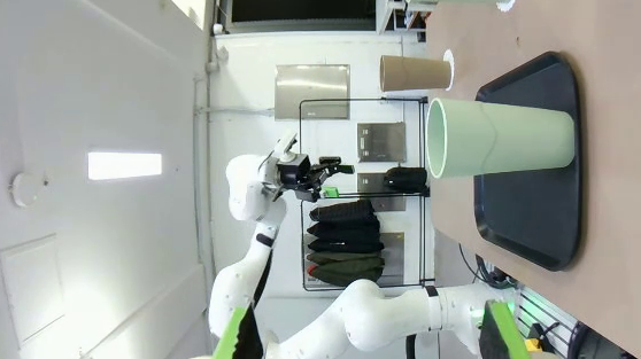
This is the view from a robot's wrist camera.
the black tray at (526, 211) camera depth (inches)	21.7
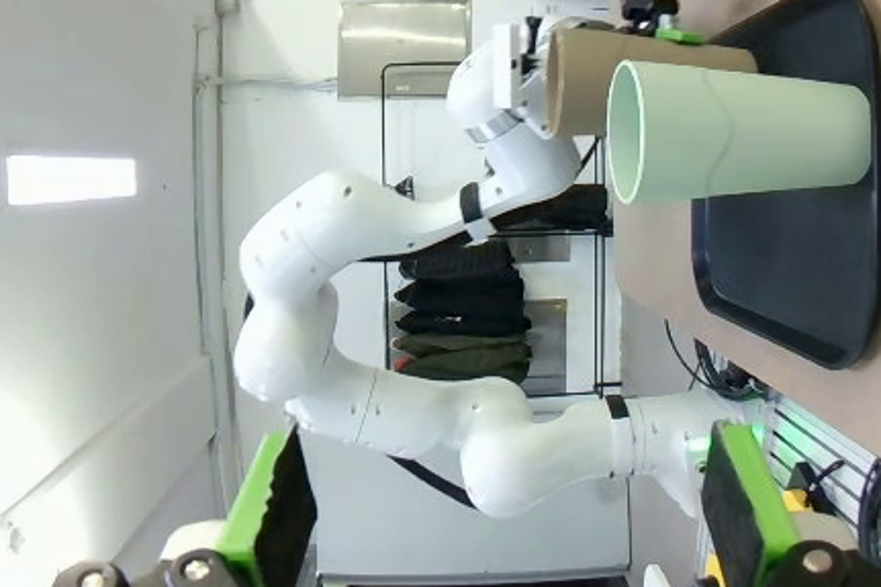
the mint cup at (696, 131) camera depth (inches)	15.7
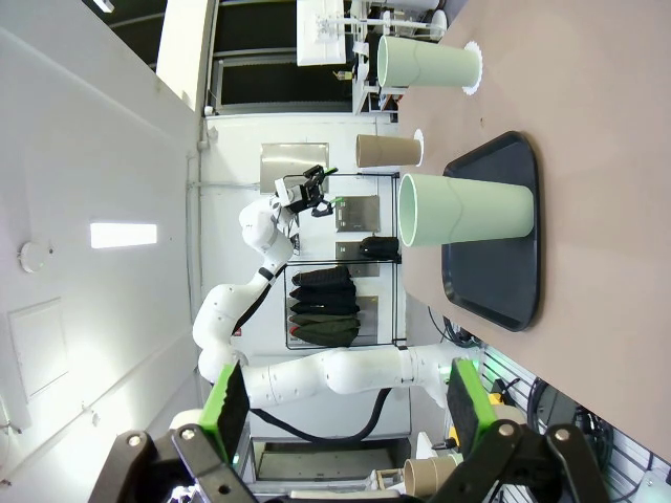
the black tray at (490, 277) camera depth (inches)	21.7
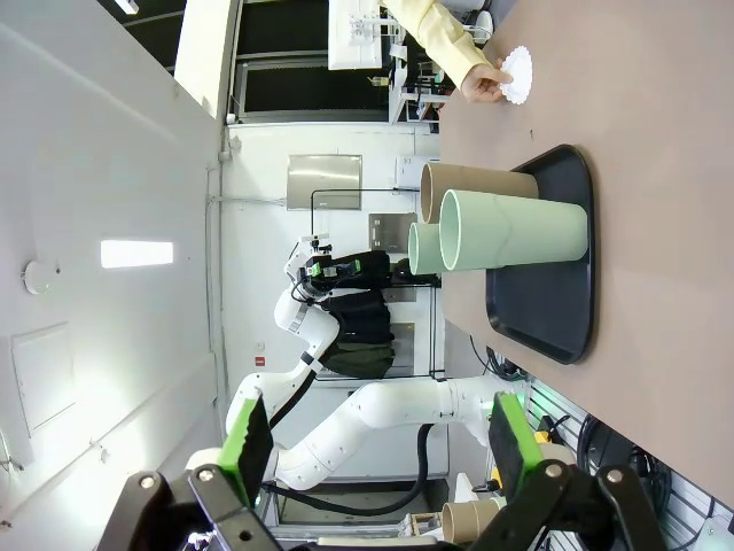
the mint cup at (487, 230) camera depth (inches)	15.6
